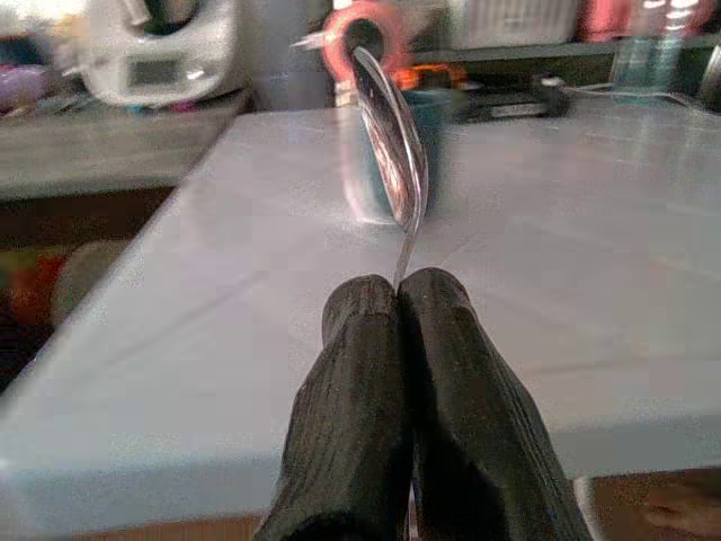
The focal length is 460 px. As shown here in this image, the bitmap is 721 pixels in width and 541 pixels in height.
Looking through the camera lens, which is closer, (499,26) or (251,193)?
(251,193)

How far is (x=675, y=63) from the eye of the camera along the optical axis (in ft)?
2.330

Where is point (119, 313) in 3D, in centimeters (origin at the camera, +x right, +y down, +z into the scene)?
(-13.9, 2.9, 26.4)

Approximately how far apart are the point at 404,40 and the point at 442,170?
1.716ft

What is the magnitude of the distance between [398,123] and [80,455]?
17.3 cm

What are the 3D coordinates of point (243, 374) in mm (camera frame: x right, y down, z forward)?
(-54, 52, 214)

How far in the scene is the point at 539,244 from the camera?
31.6cm

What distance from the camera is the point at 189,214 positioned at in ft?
1.311

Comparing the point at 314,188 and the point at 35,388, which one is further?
the point at 314,188

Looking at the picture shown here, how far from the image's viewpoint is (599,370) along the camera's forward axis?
0.672 feet

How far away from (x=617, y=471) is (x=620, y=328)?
7.4 cm

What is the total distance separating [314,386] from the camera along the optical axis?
0.216ft

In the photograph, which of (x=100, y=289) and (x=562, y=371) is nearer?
(x=562, y=371)

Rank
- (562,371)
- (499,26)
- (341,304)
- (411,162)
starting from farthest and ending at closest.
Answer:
(499,26) → (562,371) → (411,162) → (341,304)

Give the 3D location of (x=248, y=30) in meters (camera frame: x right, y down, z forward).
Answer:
(-0.230, -0.496, 0.948)

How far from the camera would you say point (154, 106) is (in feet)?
2.790

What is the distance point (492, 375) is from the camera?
0.065 m

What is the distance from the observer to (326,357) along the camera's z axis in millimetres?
70

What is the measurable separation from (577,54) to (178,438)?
90.0 cm

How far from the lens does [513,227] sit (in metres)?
0.342

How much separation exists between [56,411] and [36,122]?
85.2 centimetres

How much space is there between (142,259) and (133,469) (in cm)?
19.1

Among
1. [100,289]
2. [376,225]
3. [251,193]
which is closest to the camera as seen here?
[100,289]
